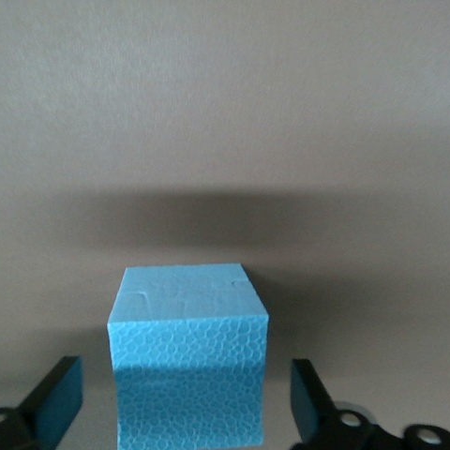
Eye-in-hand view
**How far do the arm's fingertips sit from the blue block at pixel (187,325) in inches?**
approximately 1.7 in

